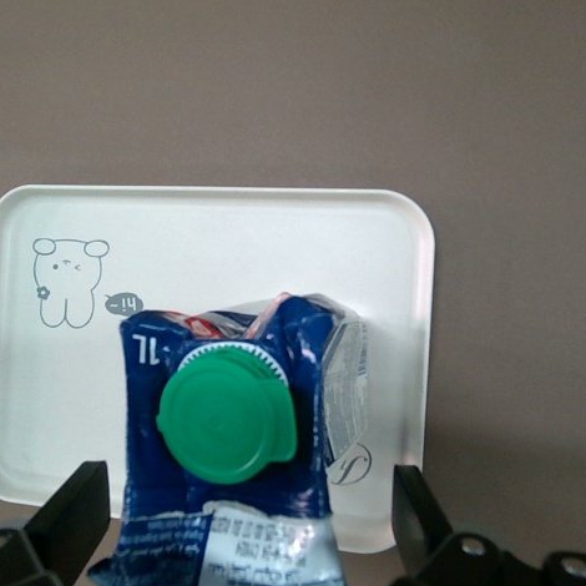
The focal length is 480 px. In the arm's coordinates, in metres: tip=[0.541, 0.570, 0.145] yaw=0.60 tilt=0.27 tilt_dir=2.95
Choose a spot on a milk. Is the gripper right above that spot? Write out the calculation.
Milk: pixel (228, 425)
Spot straight below the gripper: (255, 476)
Error right in the picture ≈ 0.007 m (measured in the arm's xy plane; from this camera angle, the point appears left of the landing spot)
Error up in the picture ≈ 0.027 m
Picture right, in the arm's axes = (cos(yaw), sin(yaw)) = (cos(0.60), sin(0.60)) = (0.825, 0.565)
Picture up, in the arm's axes = (-sin(yaw), cos(yaw)) = (-0.565, 0.825)
Move = error right × picture right + error up × picture up = 0.007 × (0.825, 0.565) + 0.027 × (-0.565, 0.825) = (-0.009, 0.026) m
New position = tip + move = (0.541, 0.570) + (-0.009, 0.026) = (0.532, 0.596) m
Length of the move = √((-0.009)² + 0.026²) = 0.028 m
Lined up (within 0.02 m)? 0.028 ≥ 0.02, so no
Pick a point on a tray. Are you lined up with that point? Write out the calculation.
Tray: pixel (211, 238)
Spot straight below the gripper: (255, 476)
Error right in the picture ≈ -0.067 m
Error up in the picture ≈ 0.113 m
Picture right, in the arm's axes = (cos(yaw), sin(yaw)) = (cos(0.60), sin(0.60)) = (0.825, 0.565)
Picture up, in the arm's axes = (-sin(yaw), cos(yaw)) = (-0.565, 0.825)
Move = error right × picture right + error up × picture up = -0.067 × (0.825, 0.565) + 0.113 × (-0.565, 0.825) = (-0.119, 0.055) m
New position = tip + move = (0.541, 0.570) + (-0.119, 0.055) = (0.422, 0.625) m
Length of the move = √((-0.119)² + 0.055²) = 0.131 m
Lined up (within 0.02 m)? 0.131 ≥ 0.02, so no
